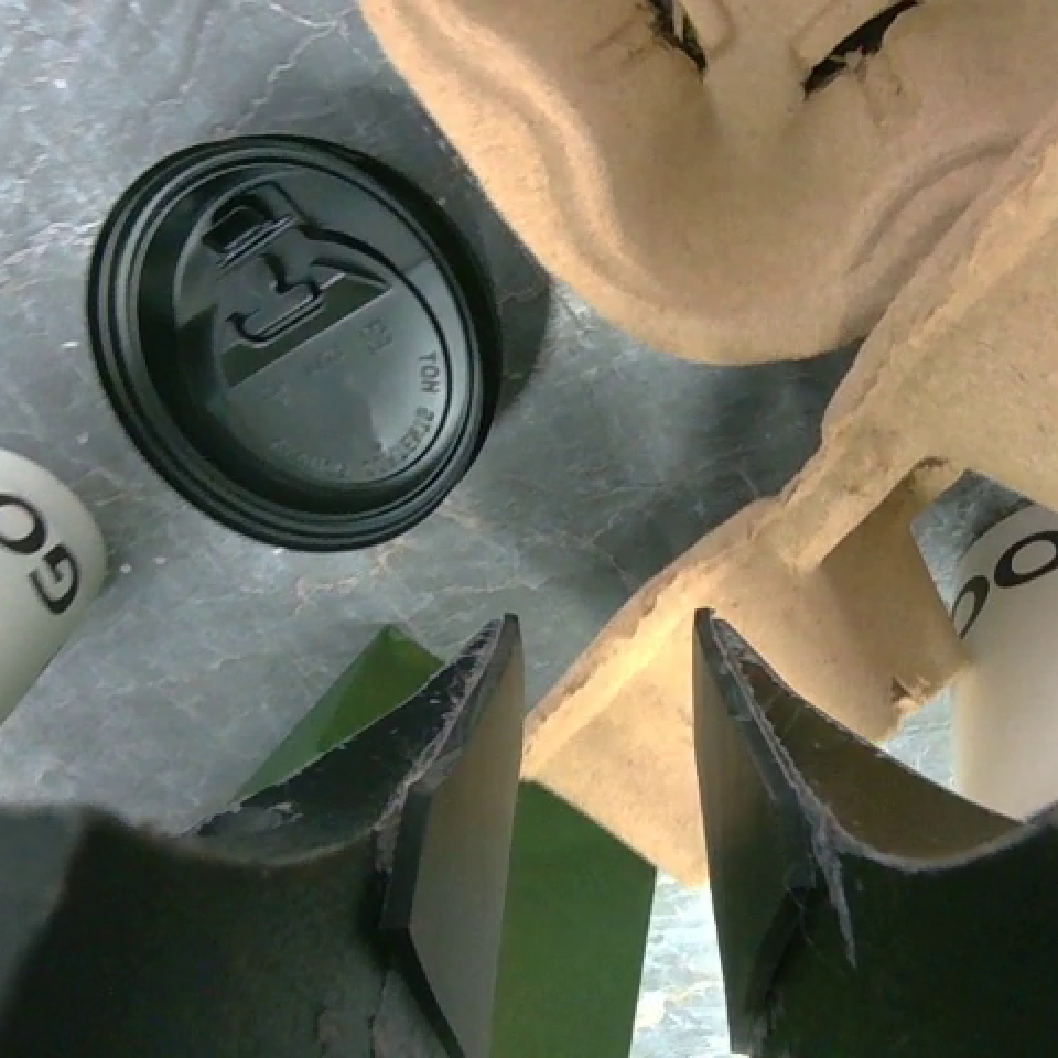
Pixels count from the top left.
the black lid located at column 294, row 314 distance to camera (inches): 8.5
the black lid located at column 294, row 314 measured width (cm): 9.4
